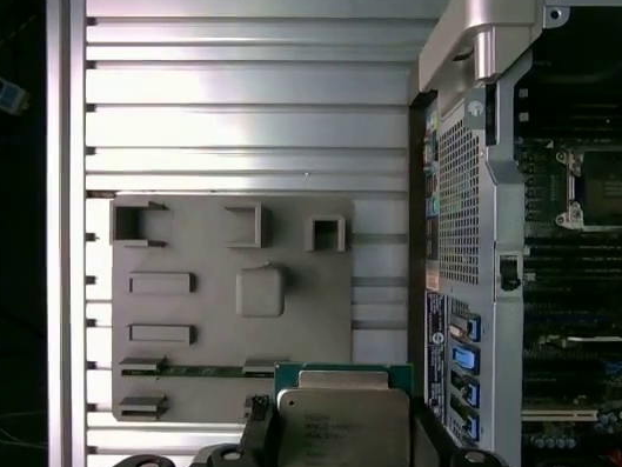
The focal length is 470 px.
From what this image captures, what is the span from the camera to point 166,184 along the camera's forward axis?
0.43 meters

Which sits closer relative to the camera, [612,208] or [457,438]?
[457,438]

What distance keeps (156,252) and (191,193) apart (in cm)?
6.2

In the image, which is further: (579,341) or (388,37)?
(388,37)

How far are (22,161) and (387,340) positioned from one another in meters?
1.21

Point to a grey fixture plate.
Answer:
[229,308]

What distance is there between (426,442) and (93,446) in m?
0.41

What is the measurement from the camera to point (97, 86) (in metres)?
0.43

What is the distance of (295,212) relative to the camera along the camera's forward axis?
0.42 metres

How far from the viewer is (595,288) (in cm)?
40.8

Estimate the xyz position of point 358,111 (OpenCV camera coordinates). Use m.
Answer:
(0.043, -0.111, 0.432)

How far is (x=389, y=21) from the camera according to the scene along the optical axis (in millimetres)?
435

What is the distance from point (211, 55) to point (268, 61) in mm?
53

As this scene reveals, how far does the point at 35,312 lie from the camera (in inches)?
49.04

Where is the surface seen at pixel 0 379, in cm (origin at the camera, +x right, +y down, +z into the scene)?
(-85.9, 40.3, 125.2)

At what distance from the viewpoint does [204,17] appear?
0.44 metres

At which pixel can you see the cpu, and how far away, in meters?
(342,446), 0.146 meters

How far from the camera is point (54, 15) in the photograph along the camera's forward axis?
0.43m
